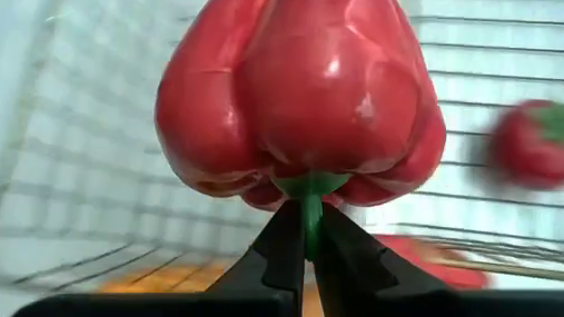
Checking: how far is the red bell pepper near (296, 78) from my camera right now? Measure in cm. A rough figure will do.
8
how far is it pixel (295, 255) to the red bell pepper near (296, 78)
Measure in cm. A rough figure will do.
4
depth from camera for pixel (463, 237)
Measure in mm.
312
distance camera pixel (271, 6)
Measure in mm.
91
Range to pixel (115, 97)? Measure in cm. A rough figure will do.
36
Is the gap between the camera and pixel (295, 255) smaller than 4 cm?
No
